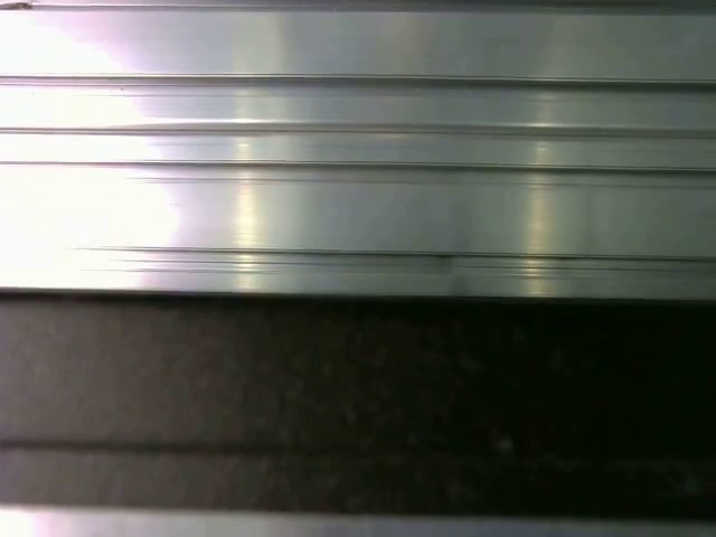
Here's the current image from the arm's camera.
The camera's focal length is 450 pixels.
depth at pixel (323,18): 8 in.
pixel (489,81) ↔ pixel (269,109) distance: 4 in.
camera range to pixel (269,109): 8 in.
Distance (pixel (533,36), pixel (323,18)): 4 in.
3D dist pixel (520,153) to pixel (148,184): 7 in.
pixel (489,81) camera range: 8 in.
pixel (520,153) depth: 8 in.
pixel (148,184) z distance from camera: 8 in.
